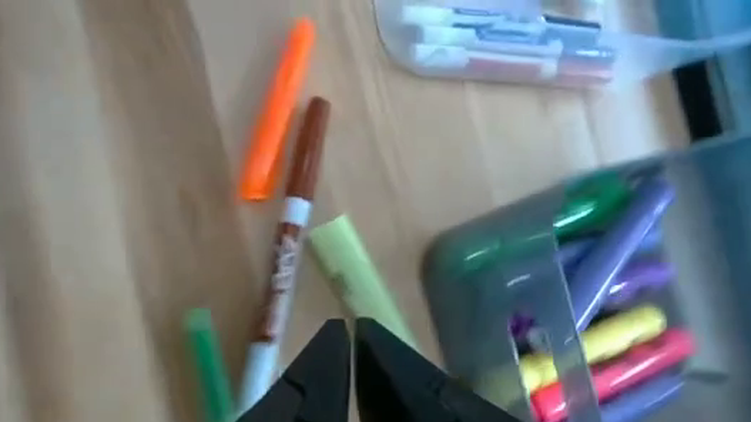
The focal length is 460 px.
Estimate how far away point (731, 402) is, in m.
0.286
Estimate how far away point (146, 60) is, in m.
0.185
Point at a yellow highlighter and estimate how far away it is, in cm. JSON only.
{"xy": [630, 328], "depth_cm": 22.9}
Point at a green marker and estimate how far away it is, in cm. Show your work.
Pixel: (335, 241)
Edges: (344, 300), (381, 279)
Size in pixels = √((381 - 344)² + (300 - 279)²) = 43 px
Actual size ≈ 1.9 cm
Distance from the camera = focal length · actual size / size in pixels = 460 · 1.9 / 43 = 20.3 cm
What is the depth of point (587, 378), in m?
0.146
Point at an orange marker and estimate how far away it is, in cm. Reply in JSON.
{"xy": [260, 173], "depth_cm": 19.0}
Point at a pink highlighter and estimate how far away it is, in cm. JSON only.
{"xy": [661, 354], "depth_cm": 24.2}
